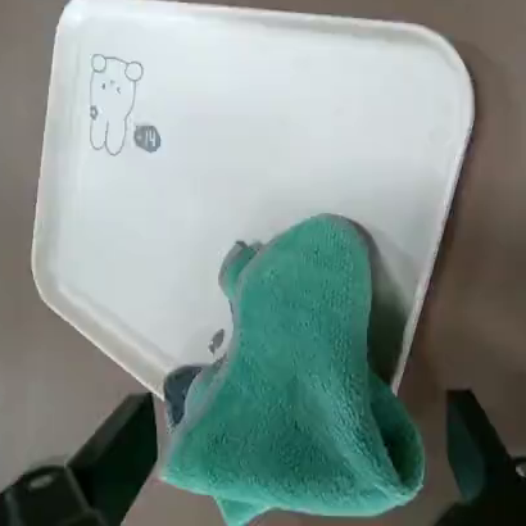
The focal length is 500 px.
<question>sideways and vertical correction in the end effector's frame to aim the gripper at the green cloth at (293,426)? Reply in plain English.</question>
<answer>To center the green cloth at (293,426) on the tool axis, the gripper moves 0.6 cm to the left and 2.5 cm down.</answer>
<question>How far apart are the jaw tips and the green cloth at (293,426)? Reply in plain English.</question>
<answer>The straight-line distance between the gripper tips and the green cloth at (293,426) is 3.6 cm.</answer>
